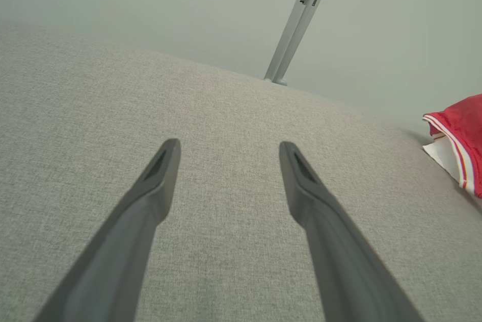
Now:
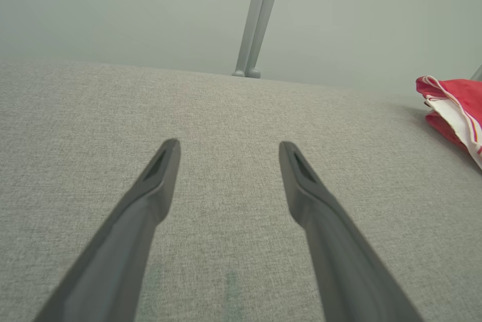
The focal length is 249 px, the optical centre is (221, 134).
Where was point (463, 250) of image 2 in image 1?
[444, 250]
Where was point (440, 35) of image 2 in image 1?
[467, 75]
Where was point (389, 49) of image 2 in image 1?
[413, 81]
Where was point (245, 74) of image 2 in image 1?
[273, 82]
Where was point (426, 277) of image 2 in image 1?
[407, 261]
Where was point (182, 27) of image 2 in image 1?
[223, 31]
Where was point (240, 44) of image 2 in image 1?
[272, 54]
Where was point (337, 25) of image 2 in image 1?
[367, 50]
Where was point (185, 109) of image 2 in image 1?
[224, 98]
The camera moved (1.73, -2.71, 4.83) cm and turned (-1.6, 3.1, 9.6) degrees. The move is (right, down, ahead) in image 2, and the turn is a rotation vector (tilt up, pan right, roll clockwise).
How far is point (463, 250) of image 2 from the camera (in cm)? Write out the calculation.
In image 1: (444, 250)
Lens distortion: too large to triangulate
Depth by eye ~ 19.5 cm
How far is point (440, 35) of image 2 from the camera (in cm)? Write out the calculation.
In image 1: (467, 75)
Lens distortion: too large to triangulate
Depth by eye ~ 78.0 cm
